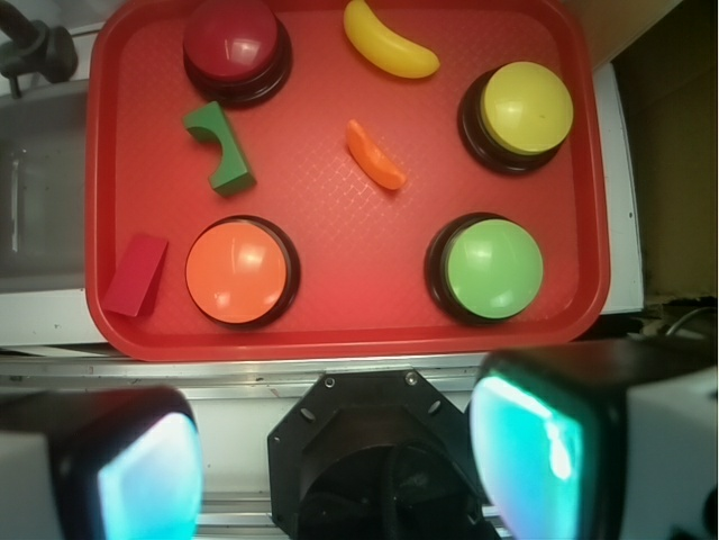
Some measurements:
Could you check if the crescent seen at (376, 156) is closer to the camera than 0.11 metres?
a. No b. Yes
a
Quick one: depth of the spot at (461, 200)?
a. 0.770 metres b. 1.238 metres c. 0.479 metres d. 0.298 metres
d
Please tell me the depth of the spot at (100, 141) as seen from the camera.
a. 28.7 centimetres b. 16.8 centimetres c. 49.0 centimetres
a
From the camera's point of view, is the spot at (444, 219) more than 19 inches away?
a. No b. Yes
a
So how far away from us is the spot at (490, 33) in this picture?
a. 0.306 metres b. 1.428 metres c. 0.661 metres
a
